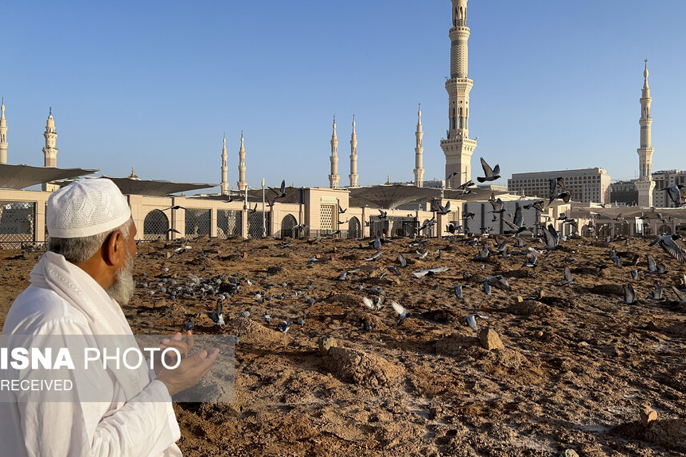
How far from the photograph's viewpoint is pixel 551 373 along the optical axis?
17.1ft

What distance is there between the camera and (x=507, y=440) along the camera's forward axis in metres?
3.73

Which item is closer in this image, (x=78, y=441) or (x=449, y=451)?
(x=78, y=441)

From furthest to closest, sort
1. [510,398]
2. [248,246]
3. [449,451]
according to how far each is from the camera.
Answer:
[248,246], [510,398], [449,451]

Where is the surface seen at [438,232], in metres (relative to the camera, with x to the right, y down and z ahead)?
(7.33, 0.30, 37.28)

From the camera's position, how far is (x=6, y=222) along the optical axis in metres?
20.4

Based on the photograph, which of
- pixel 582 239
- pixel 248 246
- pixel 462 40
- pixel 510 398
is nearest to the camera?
pixel 510 398

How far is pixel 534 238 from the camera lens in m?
22.2

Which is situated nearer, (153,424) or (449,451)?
(153,424)

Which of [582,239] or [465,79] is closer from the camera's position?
[582,239]

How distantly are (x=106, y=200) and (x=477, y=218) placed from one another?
3275 cm

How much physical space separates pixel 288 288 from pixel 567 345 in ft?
18.5

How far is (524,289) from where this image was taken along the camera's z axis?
33.4ft

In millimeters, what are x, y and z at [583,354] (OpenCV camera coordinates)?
(2879, 1511, 5832)

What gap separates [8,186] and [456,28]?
4680 cm

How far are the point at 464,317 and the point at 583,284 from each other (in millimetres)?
4669

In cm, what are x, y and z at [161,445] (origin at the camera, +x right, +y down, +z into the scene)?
(-56, 67, 155)

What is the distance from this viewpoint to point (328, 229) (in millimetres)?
31230

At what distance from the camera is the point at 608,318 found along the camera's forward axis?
307 inches

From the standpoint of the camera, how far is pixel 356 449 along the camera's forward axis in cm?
362

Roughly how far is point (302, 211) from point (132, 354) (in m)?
28.9

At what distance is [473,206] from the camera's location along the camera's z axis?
33.1m

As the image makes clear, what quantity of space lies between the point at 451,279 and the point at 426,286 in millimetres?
1250
